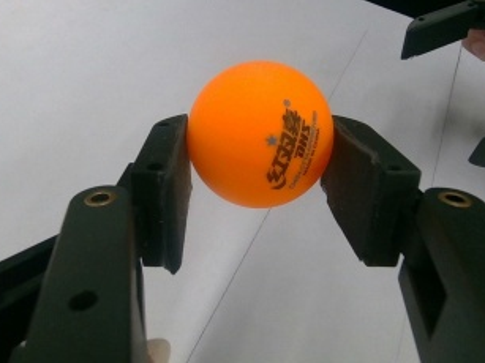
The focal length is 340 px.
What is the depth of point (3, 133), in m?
0.212
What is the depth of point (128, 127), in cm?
23.0
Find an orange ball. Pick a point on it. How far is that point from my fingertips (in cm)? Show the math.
Where the fingertips would meet: at (250, 158), depth: about 10.8 cm
Orange ball: at (259, 130), depth: about 7.1 cm
Ahead = object depth - fingertip depth = 7.1 - 10.8 = -3.7 cm
Right of the fingertips: about 0.0 cm
Down from the fingertips: about -0.4 cm
Straight-line distance = sqrt(ahead^2 + right^2 + down^2) = sqrt((-3.7)^2 + 0.0^2 + (-0.4)^2) = 3.7 cm
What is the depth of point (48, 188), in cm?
19.5
